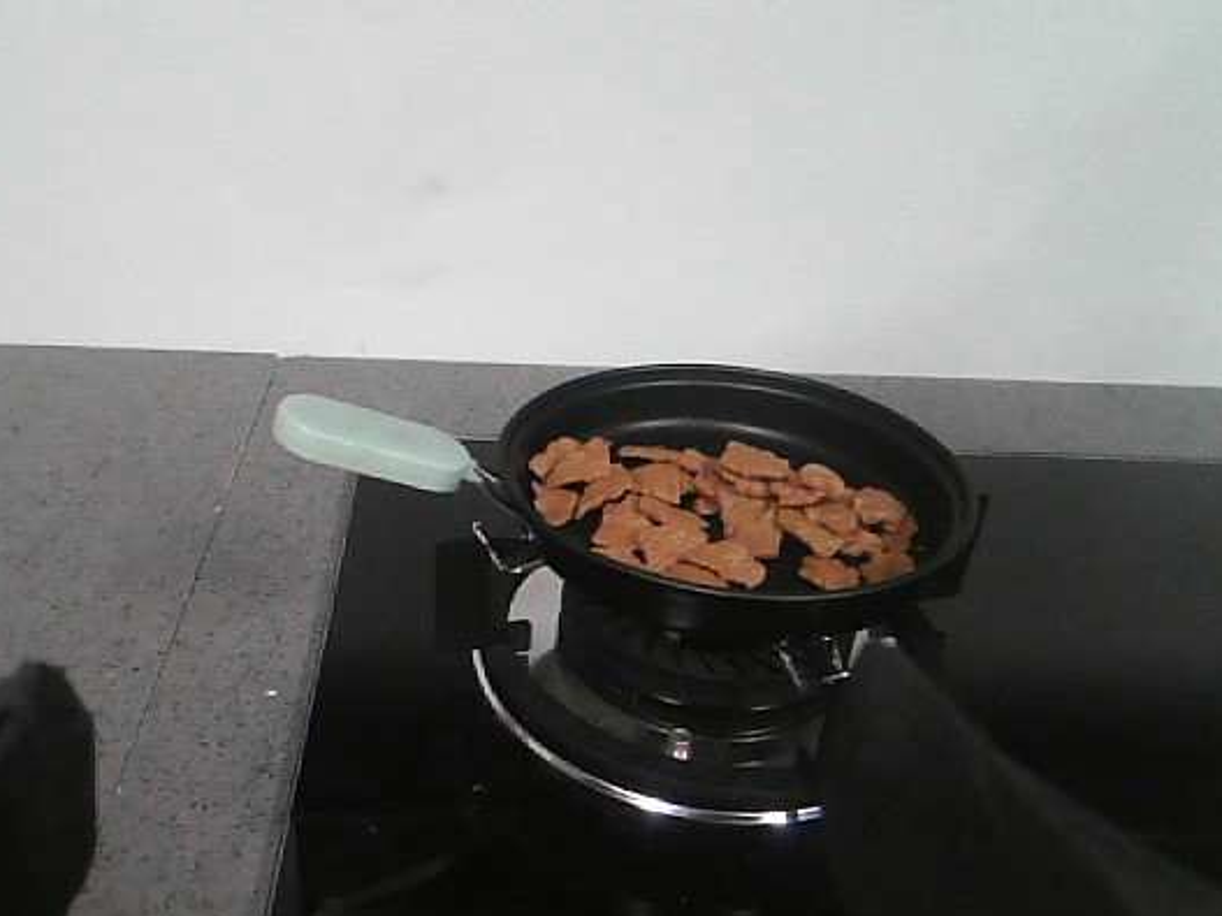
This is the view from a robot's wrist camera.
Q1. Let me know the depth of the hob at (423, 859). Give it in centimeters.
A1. Maybe 35.9 cm.

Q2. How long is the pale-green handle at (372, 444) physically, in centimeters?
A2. Best guess, 6.7 cm.

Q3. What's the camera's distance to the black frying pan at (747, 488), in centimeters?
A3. Around 40.9 cm.

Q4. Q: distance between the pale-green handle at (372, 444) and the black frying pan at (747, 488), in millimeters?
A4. 140 mm or so.

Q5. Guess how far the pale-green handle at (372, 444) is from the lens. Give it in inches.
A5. Estimated at 14.2 in.

